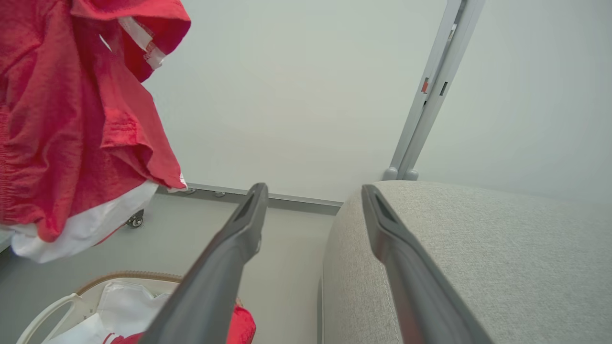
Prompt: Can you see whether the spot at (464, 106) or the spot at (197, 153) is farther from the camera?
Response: The spot at (197, 153)

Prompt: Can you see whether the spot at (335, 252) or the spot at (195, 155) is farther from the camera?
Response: The spot at (195, 155)

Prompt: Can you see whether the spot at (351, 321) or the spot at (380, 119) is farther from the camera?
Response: The spot at (380, 119)

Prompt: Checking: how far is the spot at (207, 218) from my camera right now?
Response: 30 inches

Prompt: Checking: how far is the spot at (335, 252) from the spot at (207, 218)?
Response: 20 inches

